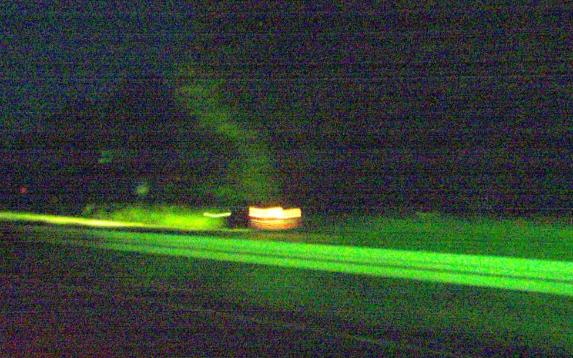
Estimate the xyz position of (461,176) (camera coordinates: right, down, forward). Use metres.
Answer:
(7.95, -0.11, 28.61)

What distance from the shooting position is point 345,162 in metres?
32.3

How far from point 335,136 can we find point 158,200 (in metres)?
17.1

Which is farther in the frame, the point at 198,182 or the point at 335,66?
the point at 198,182

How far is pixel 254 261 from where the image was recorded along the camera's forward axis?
815 cm

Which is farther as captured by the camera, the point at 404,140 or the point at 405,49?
the point at 404,140

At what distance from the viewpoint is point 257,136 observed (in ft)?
115

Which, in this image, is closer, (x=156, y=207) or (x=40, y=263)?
(x=40, y=263)

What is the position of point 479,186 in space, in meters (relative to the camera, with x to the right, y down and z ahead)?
(7.92, 0.28, 26.05)

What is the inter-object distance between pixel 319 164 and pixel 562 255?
26.4 m

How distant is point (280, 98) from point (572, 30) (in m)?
13.6

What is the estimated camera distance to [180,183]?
45.3 meters

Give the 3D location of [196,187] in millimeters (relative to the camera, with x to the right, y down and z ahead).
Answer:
(-6497, 627, 41734)

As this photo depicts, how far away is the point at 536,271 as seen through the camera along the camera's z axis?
6.00m

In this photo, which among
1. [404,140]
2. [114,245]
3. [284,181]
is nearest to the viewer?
[114,245]

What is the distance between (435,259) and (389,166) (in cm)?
2166

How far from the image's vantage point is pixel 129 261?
368 inches

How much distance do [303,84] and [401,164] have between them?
6245mm

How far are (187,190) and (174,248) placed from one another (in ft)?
119

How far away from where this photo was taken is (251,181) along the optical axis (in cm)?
3689

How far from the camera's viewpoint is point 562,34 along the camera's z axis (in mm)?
21517

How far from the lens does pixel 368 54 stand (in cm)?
2423

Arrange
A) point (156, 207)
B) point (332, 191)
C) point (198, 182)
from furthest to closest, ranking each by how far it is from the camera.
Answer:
point (198, 182)
point (156, 207)
point (332, 191)
